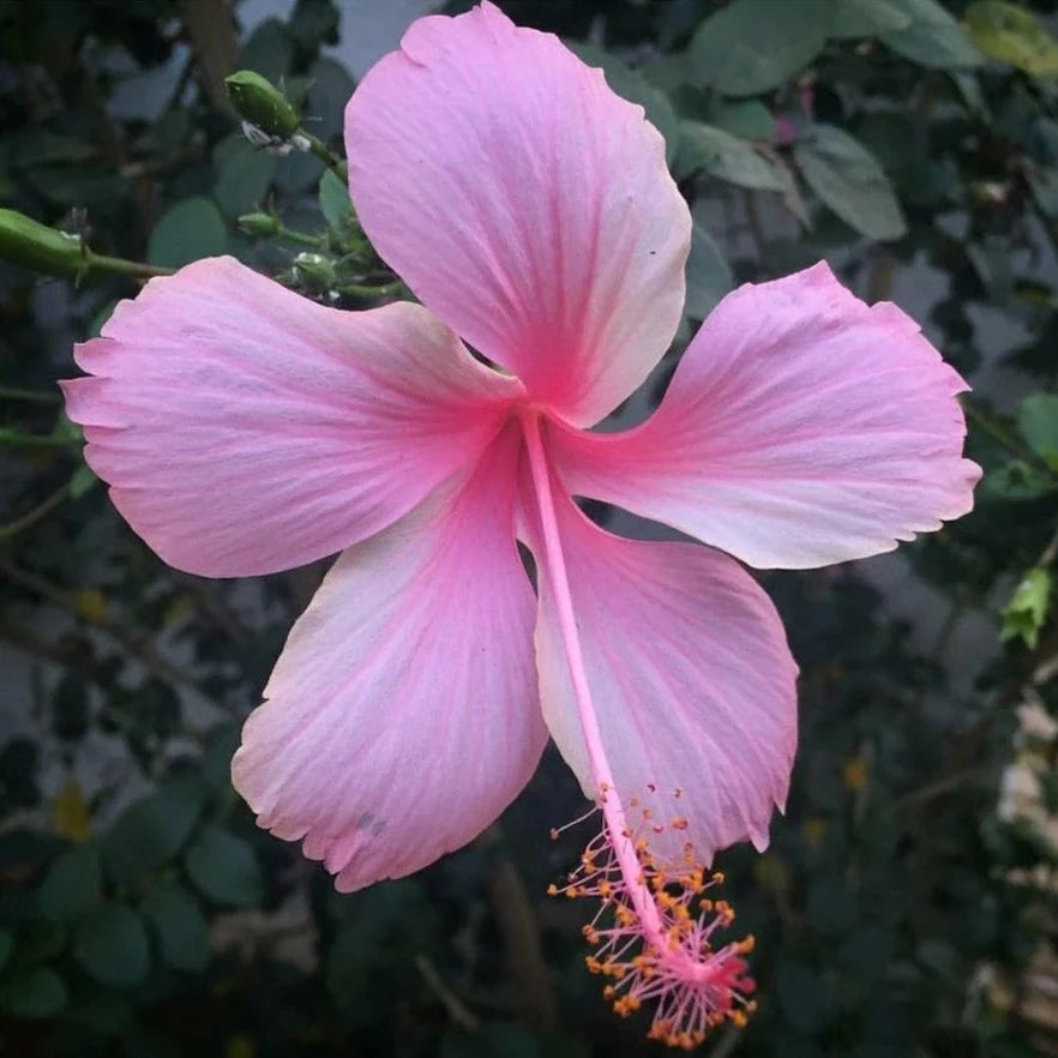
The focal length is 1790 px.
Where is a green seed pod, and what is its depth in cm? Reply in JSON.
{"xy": [262, 104], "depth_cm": 25.0}
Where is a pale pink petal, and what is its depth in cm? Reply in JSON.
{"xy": [404, 691], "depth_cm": 24.0}
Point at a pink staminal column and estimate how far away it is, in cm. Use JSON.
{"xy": [631, 875], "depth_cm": 23.4}
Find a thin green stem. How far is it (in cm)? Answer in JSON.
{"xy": [122, 266], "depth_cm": 25.3}
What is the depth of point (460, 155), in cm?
22.6
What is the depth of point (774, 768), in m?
0.253
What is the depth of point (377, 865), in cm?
24.0
